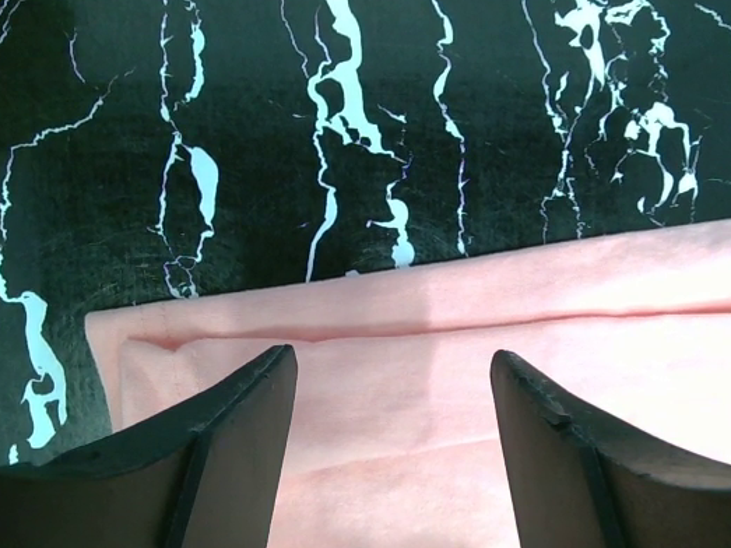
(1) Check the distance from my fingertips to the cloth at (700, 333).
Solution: The cloth at (700, 333) is 14.8 cm away.
